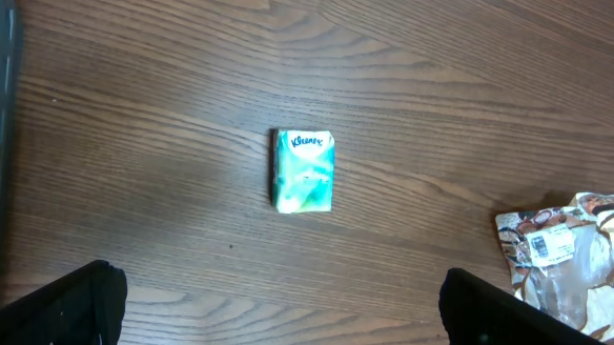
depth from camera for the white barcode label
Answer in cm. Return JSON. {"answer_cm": 37.7}
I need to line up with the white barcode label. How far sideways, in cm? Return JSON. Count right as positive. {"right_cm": 30.4}
